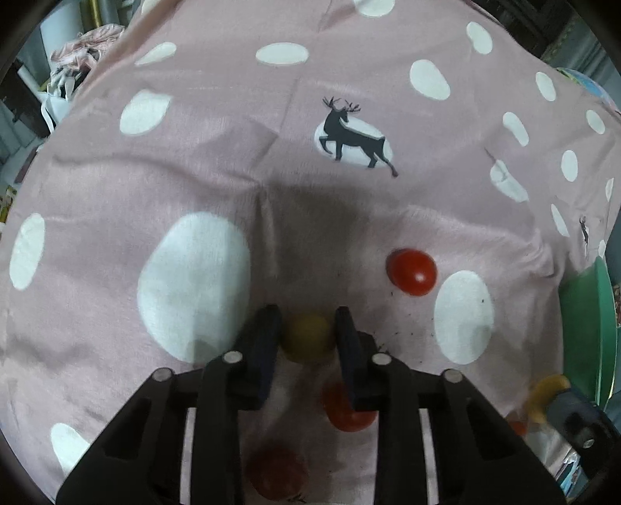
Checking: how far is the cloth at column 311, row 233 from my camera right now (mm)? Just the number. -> 130
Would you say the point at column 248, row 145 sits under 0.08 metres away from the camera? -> No
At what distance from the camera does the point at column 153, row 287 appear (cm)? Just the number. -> 10.4
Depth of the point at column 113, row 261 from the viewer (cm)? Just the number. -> 10.7
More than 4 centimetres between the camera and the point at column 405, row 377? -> Yes
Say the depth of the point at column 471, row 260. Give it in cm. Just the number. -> 15.4
